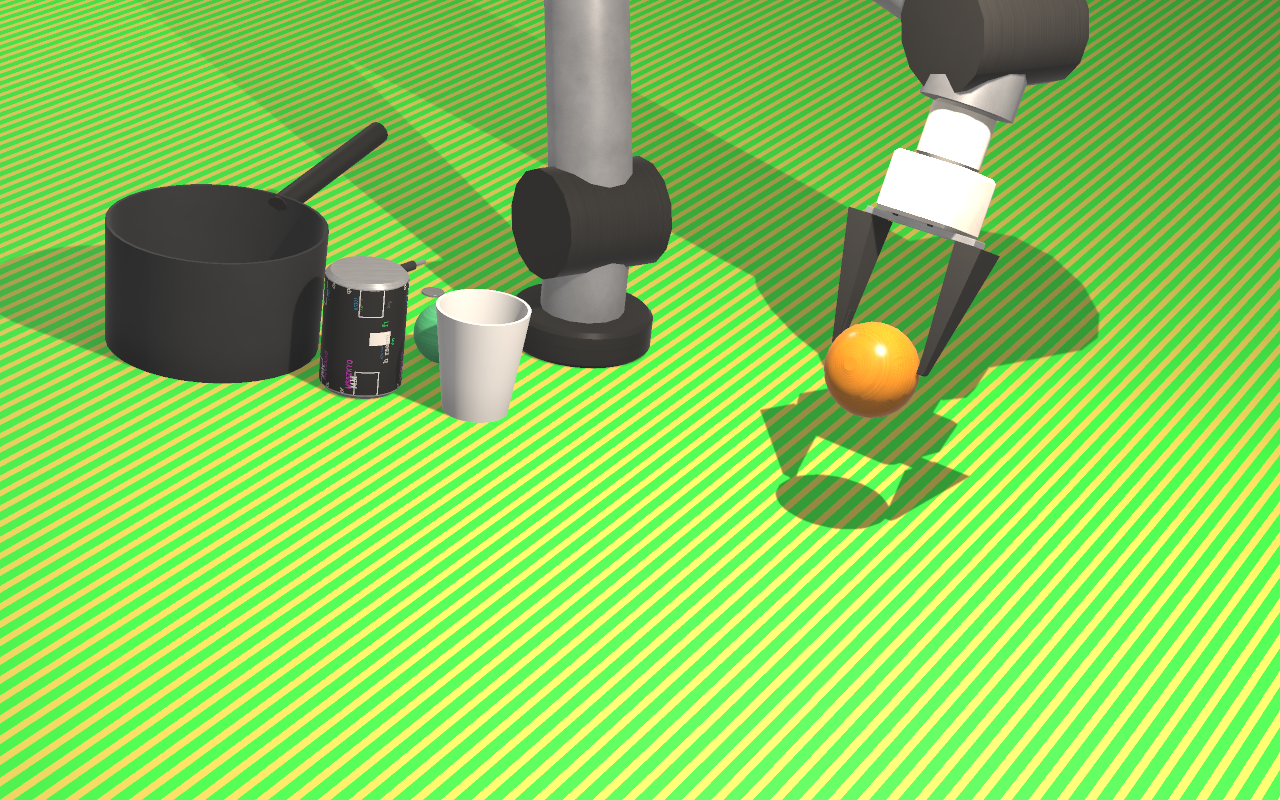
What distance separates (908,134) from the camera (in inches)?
131.73

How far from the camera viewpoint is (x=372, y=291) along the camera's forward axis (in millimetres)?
2446

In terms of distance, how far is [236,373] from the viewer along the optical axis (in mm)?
2490

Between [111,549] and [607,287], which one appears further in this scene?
[607,287]

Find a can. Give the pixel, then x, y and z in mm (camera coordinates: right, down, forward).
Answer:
(363, 327), at (-242, -64, 2459)

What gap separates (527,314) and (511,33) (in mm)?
1170

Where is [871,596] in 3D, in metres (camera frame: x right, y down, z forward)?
(0.185, 0.157, 2.247)

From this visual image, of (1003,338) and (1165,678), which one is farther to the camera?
(1003,338)

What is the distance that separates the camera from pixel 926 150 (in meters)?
2.261

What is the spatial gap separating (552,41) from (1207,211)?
98.2 centimetres

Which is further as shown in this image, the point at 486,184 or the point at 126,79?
the point at 126,79

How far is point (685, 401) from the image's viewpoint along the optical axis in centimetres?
256.0

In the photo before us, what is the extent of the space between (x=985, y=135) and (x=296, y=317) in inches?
25.58

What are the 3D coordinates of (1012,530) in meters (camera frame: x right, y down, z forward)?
(0.316, 0.111, 2.385)

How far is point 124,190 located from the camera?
9.525ft

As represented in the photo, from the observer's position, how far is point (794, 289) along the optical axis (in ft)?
9.332

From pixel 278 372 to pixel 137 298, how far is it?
0.142 meters

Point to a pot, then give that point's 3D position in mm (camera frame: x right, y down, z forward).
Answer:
(221, 300), at (-366, -87, 2455)

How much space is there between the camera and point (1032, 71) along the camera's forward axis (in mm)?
2253
